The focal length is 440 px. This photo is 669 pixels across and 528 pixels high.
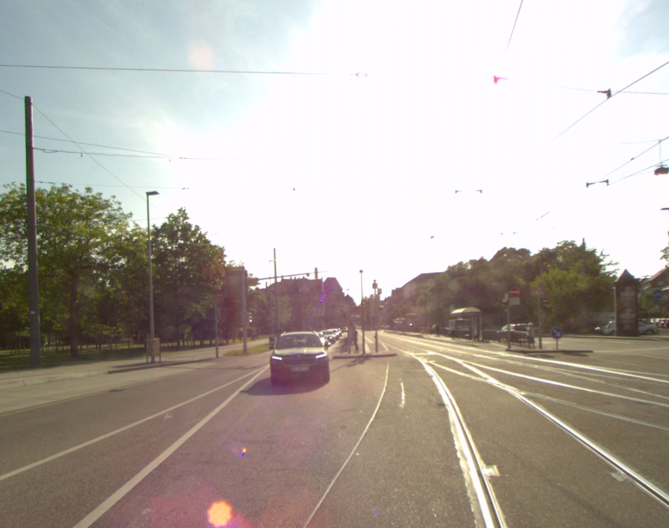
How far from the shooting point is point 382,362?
18.6m

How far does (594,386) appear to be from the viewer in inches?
414

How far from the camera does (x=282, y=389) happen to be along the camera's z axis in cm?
1212

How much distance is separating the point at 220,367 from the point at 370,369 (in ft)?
28.2

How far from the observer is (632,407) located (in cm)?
791

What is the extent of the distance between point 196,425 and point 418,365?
1113 cm

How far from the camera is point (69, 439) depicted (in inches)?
267

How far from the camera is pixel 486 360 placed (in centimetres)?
1794

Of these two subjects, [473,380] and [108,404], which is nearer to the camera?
[108,404]

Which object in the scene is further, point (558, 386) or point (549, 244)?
point (549, 244)

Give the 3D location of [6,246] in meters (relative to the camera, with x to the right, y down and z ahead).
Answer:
(-22.81, -1.21, 29.43)

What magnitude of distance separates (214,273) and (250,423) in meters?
32.3

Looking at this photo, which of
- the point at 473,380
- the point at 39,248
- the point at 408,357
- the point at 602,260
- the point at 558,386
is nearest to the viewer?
the point at 558,386

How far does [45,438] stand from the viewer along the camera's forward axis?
6.92 meters

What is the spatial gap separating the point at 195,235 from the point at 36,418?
3048 cm

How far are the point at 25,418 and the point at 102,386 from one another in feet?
16.6

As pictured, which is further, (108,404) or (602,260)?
(602,260)

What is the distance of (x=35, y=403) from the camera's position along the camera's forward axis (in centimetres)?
1050

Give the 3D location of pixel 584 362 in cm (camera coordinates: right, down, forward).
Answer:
(887, 362, 1597)

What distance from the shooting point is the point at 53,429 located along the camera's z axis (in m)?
7.66

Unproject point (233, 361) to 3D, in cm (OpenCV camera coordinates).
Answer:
(-606, 579, 2509)

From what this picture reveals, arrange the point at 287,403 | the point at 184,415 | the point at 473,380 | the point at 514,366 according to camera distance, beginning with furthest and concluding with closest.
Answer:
the point at 514,366 → the point at 473,380 → the point at 287,403 → the point at 184,415

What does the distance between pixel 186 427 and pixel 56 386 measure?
8.84 metres
